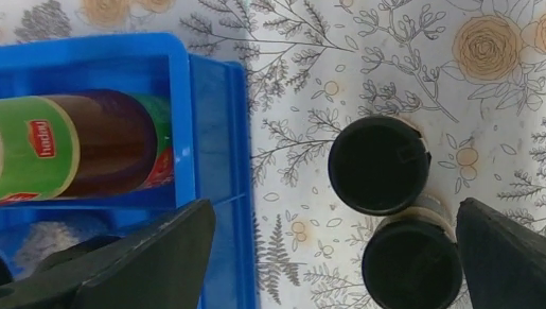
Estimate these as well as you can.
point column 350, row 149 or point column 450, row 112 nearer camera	point column 350, row 149
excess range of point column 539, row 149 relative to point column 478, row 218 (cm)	13.2
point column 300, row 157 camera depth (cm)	30.1
